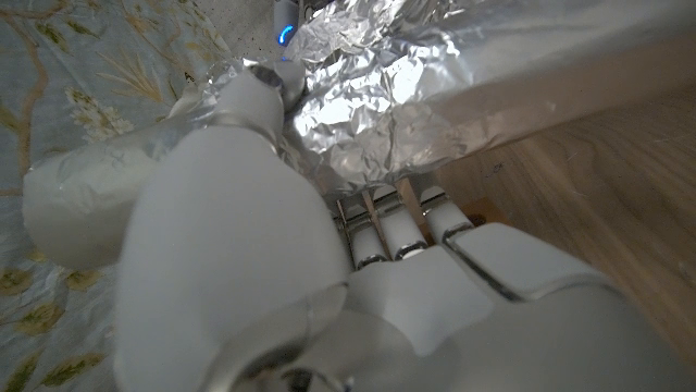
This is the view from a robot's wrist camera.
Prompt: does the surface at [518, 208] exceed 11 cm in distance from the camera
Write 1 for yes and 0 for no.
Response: 1

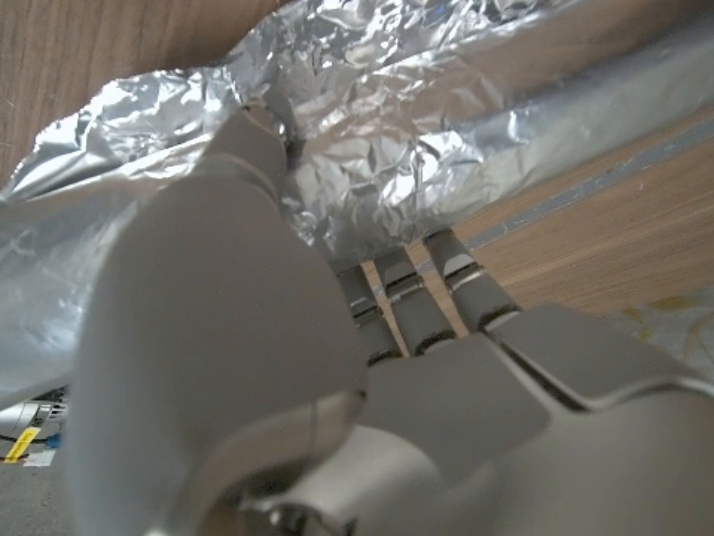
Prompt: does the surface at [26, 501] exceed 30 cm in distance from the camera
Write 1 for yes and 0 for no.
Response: 1

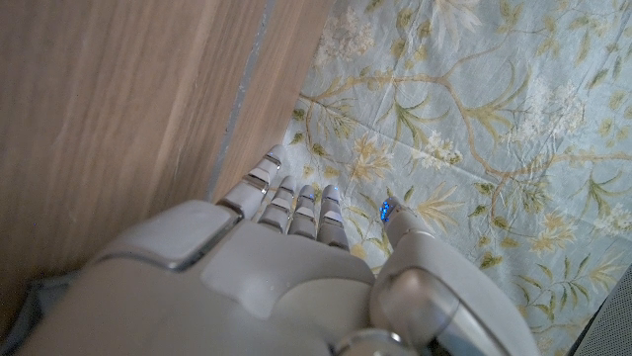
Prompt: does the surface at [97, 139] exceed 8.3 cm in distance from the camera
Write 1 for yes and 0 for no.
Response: 1

